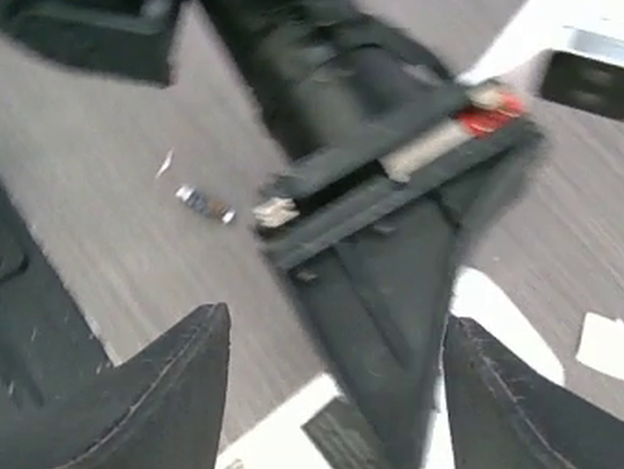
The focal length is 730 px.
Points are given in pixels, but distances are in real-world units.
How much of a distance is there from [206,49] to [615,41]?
0.38 m

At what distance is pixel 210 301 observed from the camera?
0.48 meters

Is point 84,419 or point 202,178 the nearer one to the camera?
point 84,419

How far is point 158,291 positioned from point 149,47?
24.5 centimetres

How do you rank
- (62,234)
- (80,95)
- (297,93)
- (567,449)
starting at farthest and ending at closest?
(80,95) → (62,234) → (297,93) → (567,449)

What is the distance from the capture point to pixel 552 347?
1.573 ft

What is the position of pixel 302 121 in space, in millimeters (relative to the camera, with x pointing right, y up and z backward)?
(-3, 39, -255)

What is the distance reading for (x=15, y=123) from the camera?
1.722 ft

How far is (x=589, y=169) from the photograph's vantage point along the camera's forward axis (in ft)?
1.75

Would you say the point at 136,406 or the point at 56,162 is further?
the point at 56,162

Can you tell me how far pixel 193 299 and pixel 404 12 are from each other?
0.29 m

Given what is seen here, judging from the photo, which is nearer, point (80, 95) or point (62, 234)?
point (62, 234)

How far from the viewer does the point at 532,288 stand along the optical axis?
495 millimetres

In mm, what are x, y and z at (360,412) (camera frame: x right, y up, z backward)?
(16, -58, -237)

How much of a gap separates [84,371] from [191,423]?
36.5 cm

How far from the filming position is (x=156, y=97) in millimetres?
539

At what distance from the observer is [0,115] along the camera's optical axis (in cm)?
52.7

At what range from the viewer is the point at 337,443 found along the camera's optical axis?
0.24 metres

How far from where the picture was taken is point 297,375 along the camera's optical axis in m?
0.46

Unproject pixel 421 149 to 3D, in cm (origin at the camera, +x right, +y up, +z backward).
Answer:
(3.6, 2.8, -23.8)

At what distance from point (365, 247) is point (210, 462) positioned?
11.9cm

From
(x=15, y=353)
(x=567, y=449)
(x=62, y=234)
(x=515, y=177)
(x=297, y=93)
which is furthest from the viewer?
(x=62, y=234)
